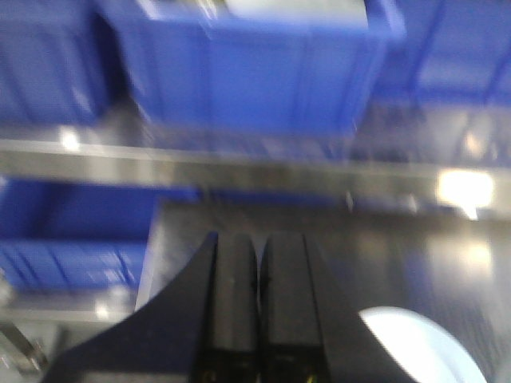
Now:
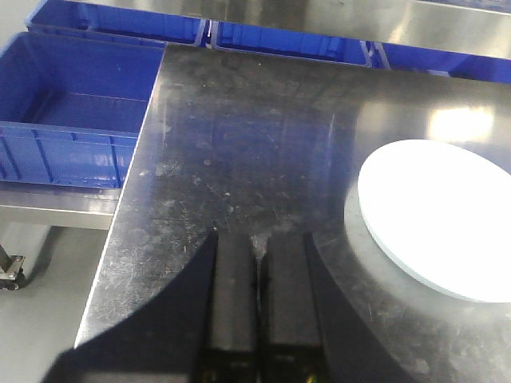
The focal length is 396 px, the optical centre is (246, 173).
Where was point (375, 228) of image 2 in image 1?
out of view
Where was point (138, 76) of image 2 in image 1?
hidden
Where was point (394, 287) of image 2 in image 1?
out of view
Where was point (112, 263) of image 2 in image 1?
out of view
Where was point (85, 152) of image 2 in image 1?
[95, 260]
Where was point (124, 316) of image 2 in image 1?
out of view
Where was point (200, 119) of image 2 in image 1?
hidden
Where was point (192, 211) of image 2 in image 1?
out of view
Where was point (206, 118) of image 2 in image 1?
hidden
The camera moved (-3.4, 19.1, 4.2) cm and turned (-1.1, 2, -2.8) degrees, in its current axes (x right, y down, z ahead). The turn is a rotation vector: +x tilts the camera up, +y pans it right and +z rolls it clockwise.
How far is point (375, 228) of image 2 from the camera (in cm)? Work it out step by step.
Same point in image 1: out of view, so can't triangulate
Depth by eye ≈ 34.5 cm
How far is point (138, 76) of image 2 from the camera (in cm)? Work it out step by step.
Same point in image 1: hidden, so can't triangulate
Depth by eye ≈ 100.8 cm
